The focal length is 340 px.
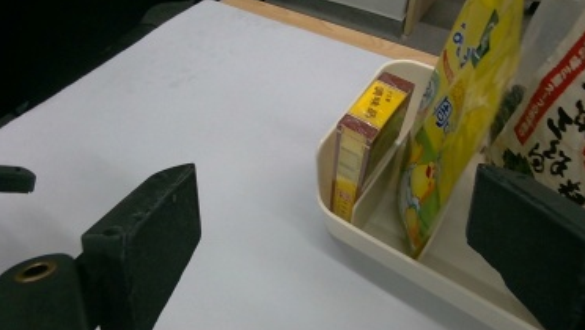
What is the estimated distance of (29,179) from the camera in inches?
10.36

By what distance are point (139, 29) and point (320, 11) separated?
81.9 centimetres

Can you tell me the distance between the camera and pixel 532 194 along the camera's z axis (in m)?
0.076

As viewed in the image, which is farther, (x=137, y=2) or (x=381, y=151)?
(x=137, y=2)

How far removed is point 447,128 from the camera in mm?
187

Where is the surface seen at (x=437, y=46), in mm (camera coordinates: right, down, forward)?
(615, -502, 1408)

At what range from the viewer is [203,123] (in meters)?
0.384

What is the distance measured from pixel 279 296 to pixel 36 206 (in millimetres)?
251

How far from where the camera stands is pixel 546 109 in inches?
6.64

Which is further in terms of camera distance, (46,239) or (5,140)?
(5,140)

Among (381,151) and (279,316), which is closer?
(381,151)

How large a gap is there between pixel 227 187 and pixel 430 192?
0.629ft

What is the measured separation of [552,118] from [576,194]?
3.9 cm

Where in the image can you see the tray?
(381, 242)

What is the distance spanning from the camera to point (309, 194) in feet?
1.042

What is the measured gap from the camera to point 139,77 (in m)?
0.441

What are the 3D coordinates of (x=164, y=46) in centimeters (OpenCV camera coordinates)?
(-17.9, -16.7, 48.1)

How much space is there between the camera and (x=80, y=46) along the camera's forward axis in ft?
4.408
